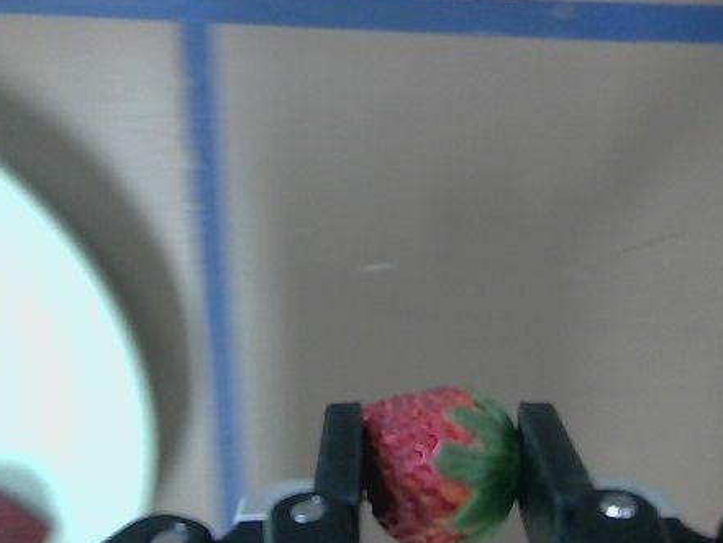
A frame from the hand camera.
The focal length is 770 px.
Estimate the distance between the camera and the point at (77, 317).
[A] 22 cm
[B] 32 cm
Answer:
A
Depth estimate for the point at (92, 194), please.
[A] 44 cm
[B] 21 cm
[C] 5 cm
[D] 10 cm
Answer:
B
depth from camera for the point at (69, 245)
[A] 11 cm
[B] 21 cm
Answer:
B
Give the depth of the point at (525, 520) relative to the camera.
[A] 15 cm
[B] 10 cm
Answer:
A
Find the distance between the point at (313, 542) and the point at (707, 196).
[A] 24 cm
[B] 41 cm
[C] 68 cm
[D] 15 cm
Answer:
D
Estimate how far the point at (525, 520) lies from the point at (153, 143) in the physical scene.
[A] 7 cm
[B] 13 cm
Answer:
B
Is the point at (153, 143) at less than 10 cm from the camera?
[A] Yes
[B] No
Answer:
B
closer to camera: the point at (707, 196) or the point at (313, 542)?
[A] the point at (313, 542)
[B] the point at (707, 196)
Answer:
A
